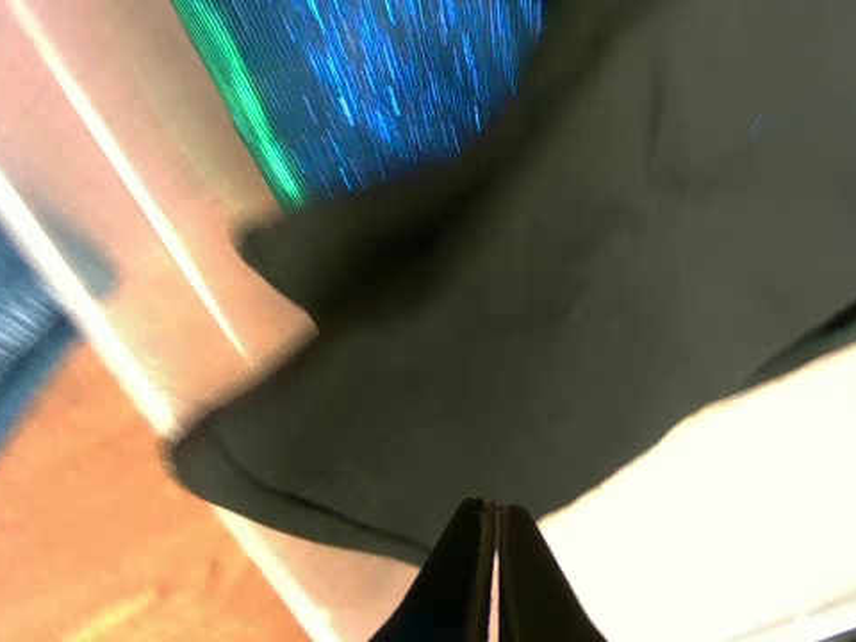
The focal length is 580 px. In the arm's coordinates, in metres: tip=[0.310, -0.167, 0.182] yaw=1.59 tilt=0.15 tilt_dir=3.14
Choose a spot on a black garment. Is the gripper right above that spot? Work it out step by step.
Black garment: at (555, 291)
Where the gripper would land: (490, 322)
Offset right in the image ≈ 0.022 m
Offset up in the image ≈ 0.012 m
Image right, in the arm's axes = (cos(yaw), sin(yaw)) = (cos(1.59), sin(1.59)) = (-0.019, 1.000)
Image up, in the arm's axes = (-sin(yaw), cos(yaw)) = (-1.000, -0.019)
Move = offset right × image right + offset up × image up = 0.022 × (-0.019, 1.000) + 0.012 × (-1.000, -0.019) = (-0.012, 0.022) m
Target = tip + move = (0.310, -0.167) + (-0.012, 0.022) = (0.298, -0.145) m
Distance to move = √((-0.012)² + 0.022²) = 0.025 m
Lined up (within 0.02 m)? 0.025 ≥ 0.02, so no
